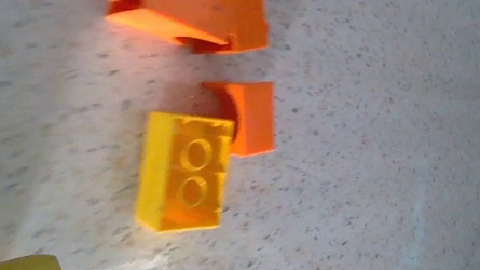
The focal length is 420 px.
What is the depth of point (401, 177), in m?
0.342
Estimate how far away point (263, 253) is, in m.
0.241
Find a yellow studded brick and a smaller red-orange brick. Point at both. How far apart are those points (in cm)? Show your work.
Yellow studded brick: at (184, 171), depth: about 17.3 cm
Smaller red-orange brick: at (247, 117), depth: about 18.1 cm
Gap across the image: about 3.4 cm
Depth gap = 18.1 - 17.3 = 0.8 cm
Straight-line distance = sqrt(gap across the image^2 + depth gap^2) = sqrt(3.4^2 + 0.8^2) = 3.5 cm
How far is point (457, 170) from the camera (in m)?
0.419
